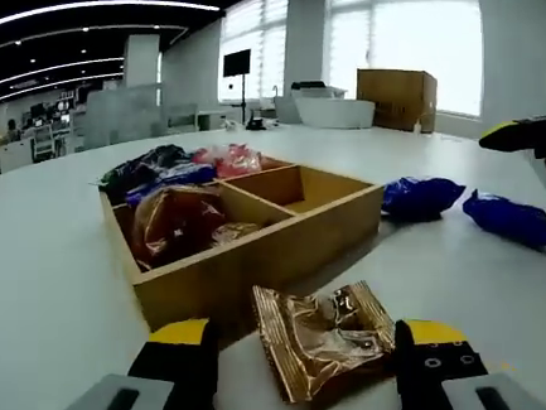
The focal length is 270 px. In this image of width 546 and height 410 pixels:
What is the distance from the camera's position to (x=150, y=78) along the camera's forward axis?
478.2 centimetres

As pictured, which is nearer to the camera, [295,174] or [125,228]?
[125,228]

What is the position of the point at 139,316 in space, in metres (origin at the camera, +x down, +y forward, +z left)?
(0.067, 0.136, 0.083)

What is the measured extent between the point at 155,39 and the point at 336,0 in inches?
162.79

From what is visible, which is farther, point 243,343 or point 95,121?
point 95,121

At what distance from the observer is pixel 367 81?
153.5cm

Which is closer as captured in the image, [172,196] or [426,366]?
[426,366]

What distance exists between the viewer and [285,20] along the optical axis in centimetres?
299.4

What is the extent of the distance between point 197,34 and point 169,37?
100.5 cm

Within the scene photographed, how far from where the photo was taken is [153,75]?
4788 millimetres

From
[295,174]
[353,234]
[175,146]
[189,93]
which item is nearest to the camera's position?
[353,234]

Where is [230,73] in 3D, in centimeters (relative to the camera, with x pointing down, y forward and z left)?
(-191.5, 353.3, 66.9)

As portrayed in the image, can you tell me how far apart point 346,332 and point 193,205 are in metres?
0.105

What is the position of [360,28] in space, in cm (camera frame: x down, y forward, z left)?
(-190.8, 227.8, -88.8)

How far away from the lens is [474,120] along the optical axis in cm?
168.7

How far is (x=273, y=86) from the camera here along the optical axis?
349.1cm

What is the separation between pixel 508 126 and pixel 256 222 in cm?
24.0

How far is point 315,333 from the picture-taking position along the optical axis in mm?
110

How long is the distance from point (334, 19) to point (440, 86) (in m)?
1.483

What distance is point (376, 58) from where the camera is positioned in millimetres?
2266

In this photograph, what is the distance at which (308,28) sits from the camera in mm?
2700

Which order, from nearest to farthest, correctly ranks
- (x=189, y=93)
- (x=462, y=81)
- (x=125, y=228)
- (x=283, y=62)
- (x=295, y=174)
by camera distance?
(x=125, y=228), (x=295, y=174), (x=462, y=81), (x=283, y=62), (x=189, y=93)

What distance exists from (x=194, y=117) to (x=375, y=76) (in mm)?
2338
